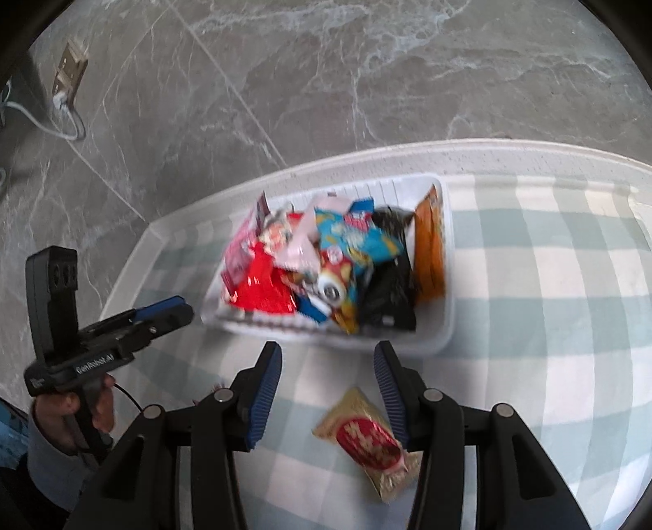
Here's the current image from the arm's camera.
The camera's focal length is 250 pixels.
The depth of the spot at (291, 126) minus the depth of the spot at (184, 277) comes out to -0.135 m.
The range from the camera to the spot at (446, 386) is 0.158 m.
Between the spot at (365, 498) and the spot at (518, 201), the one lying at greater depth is the spot at (518, 201).
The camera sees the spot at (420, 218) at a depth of 0.243 m.
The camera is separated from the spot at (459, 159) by 0.233 m.
